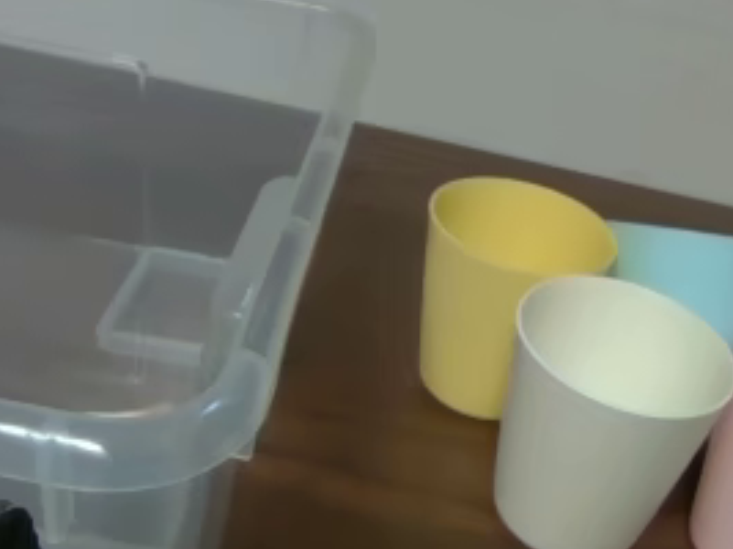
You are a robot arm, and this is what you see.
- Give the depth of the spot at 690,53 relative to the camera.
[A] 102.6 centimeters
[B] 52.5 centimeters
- [B]
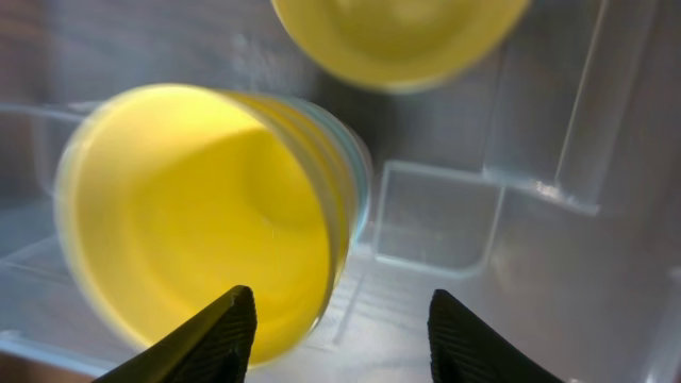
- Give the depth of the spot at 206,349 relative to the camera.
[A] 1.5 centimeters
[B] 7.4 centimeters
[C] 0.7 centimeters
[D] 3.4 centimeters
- [B]
